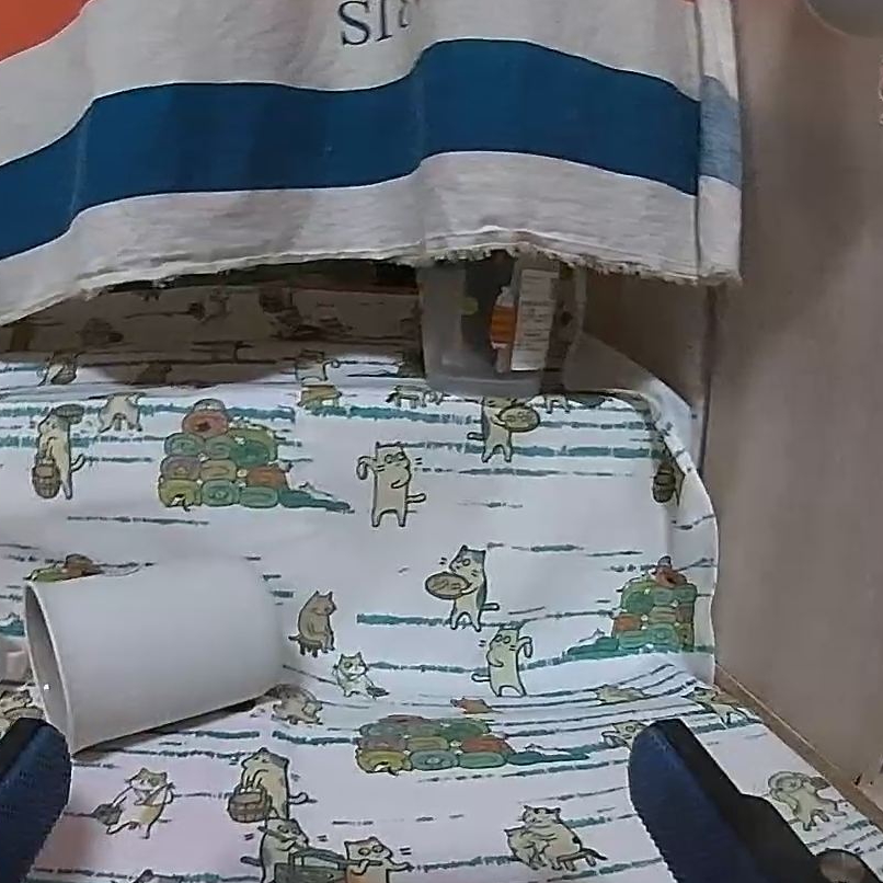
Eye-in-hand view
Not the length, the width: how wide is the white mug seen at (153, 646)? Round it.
0.07 m
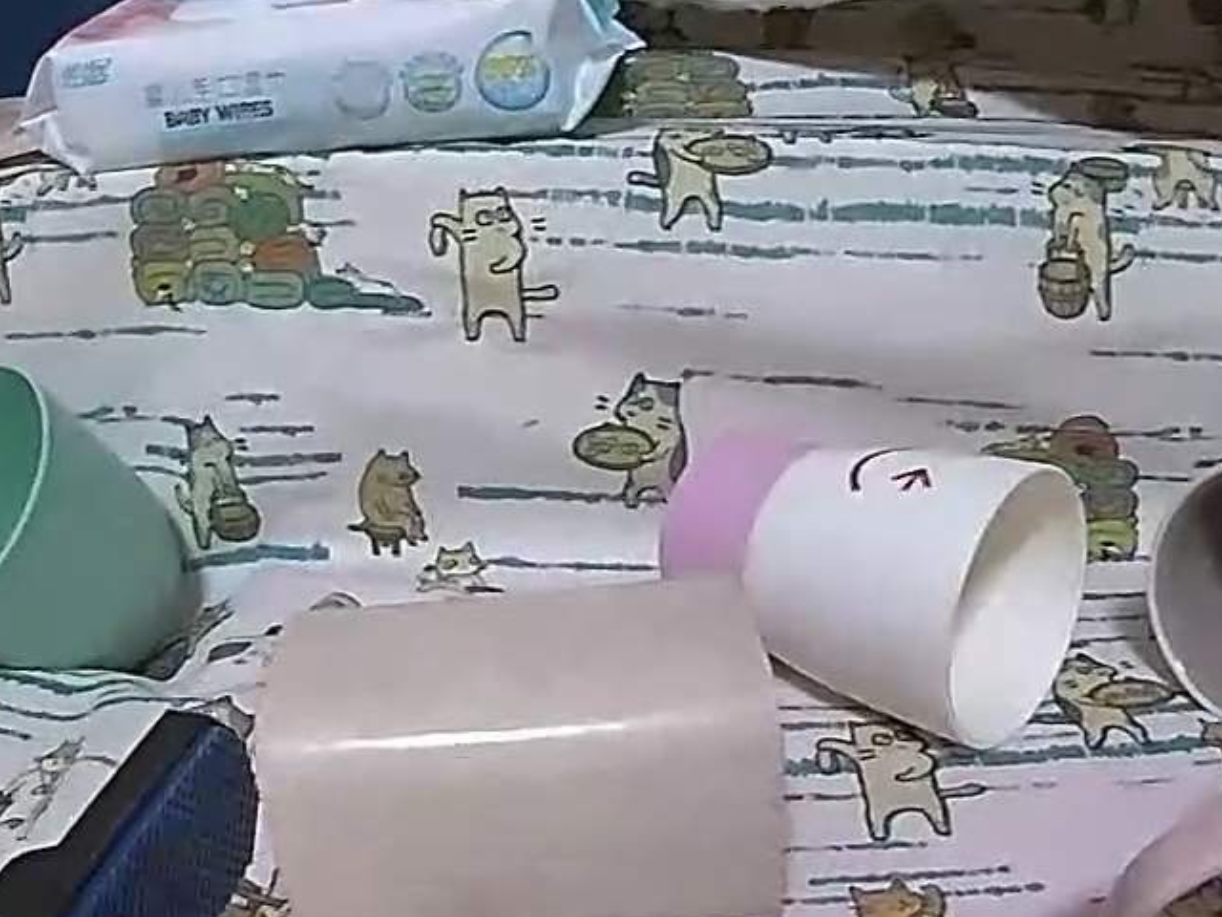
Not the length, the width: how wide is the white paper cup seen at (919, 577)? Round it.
0.07 m
